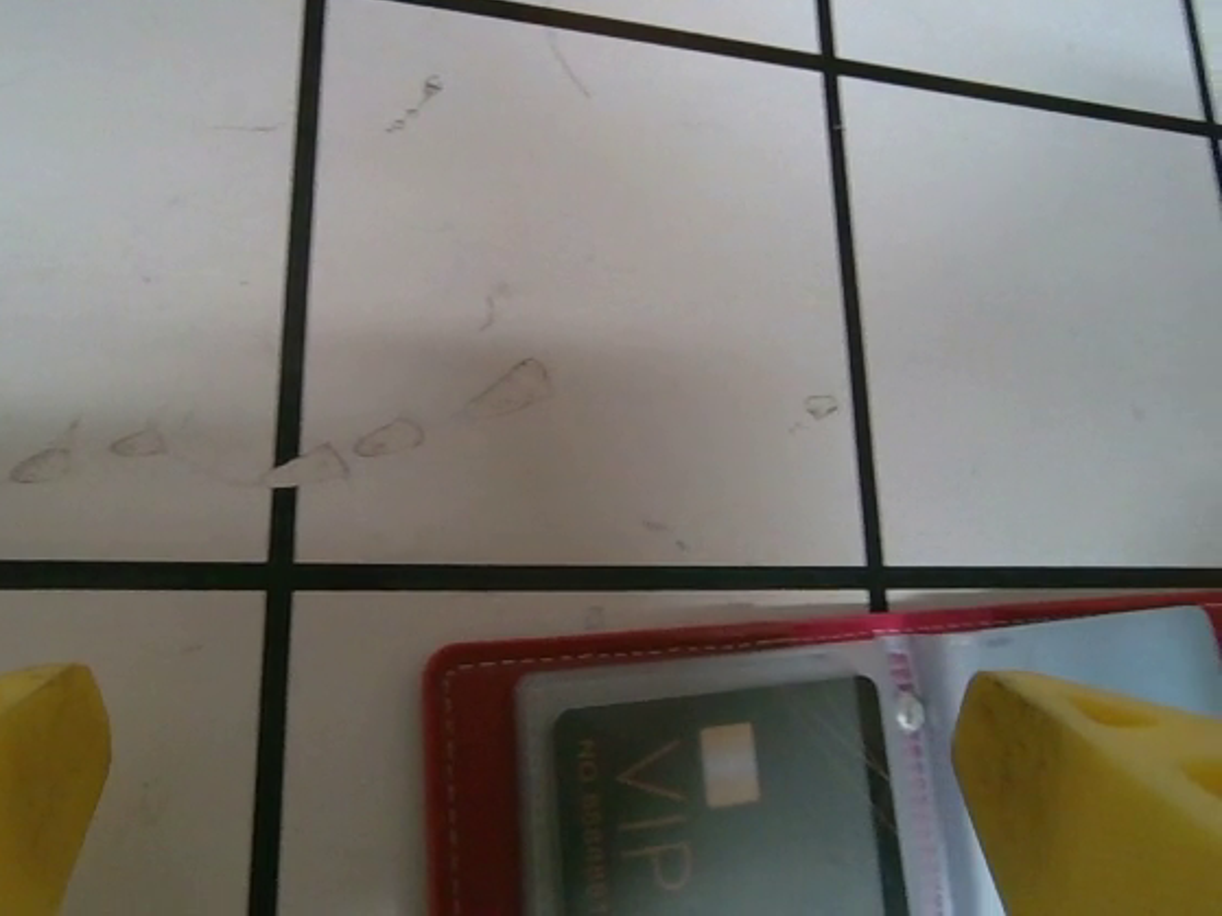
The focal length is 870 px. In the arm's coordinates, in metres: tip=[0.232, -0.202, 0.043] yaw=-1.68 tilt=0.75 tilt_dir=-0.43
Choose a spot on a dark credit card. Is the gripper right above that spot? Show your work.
Dark credit card: pixel (737, 801)
Where the gripper would land: (469, 687)
Offset right in the picture ≈ 0.039 m
Offset up in the picture ≈ -0.017 m
Picture right, in the arm's axes = (cos(yaw), sin(yaw)) = (cos(-1.68), sin(-1.68)) = (-0.109, -0.994)
Picture up, in the arm's axes = (-sin(yaw), cos(yaw)) = (0.994, -0.109)
Move = offset right * picture right + offset up * picture up = 0.039 * (-0.109, -0.994) + (-0.017) * (0.994, -0.109) = (-0.021, -0.037) m
Goal = tip + move = (0.232, -0.202) + (-0.021, -0.037) = (0.211, -0.239) m
Length of the move = sqrt((-0.021)^2 + (-0.037)^2) = 0.043 m
Lined up (within 0.02 m)? 0.043 >= 0.02, so no
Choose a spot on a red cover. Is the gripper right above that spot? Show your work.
Red cover: pixel (471, 740)
Where the gripper would land: (469, 687)
Offset right in the picture ≈ 0.001 m
Offset up in the picture ≈ -0.007 m
Picture right, in the arm's axes = (cos(yaw), sin(yaw)) = (cos(-1.68), sin(-1.68)) = (-0.109, -0.994)
Picture up, in the arm's axes = (-sin(yaw), cos(yaw)) = (0.994, -0.109)
Move = offset right * picture right + offset up * picture up = 0.001 * (-0.109, -0.994) + (-0.007) * (0.994, -0.109) = (-0.007, 0.000) m
Goal = tip + move = (0.232, -0.202) + (-0.007, 0.000) = (0.225, -0.202) m
Length of the move = sqrt((-0.007)^2 + 0.000^2) = 0.007 m
Lined up (within 0.02 m)? 0.007 < 0.02, so yes
